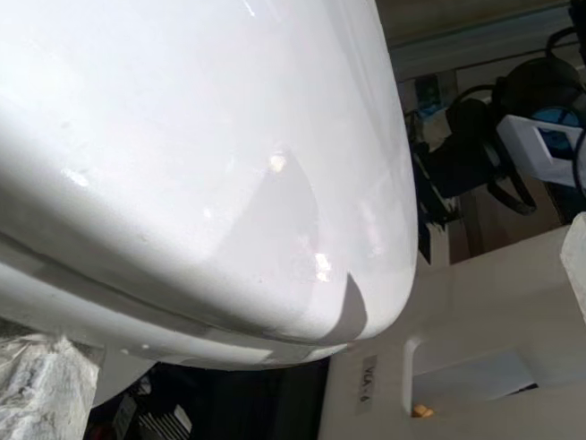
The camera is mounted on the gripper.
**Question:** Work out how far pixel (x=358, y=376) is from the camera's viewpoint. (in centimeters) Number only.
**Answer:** 37.3

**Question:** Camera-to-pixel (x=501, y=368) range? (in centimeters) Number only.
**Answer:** 34.2

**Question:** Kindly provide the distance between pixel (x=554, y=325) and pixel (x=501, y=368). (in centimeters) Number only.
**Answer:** 4.1

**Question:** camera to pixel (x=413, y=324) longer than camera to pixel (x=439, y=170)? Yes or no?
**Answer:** No.

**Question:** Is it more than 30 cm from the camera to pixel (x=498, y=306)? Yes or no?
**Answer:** Yes.

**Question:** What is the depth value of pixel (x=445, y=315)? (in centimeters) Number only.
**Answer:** 38.9

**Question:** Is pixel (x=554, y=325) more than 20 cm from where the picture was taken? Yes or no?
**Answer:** Yes.

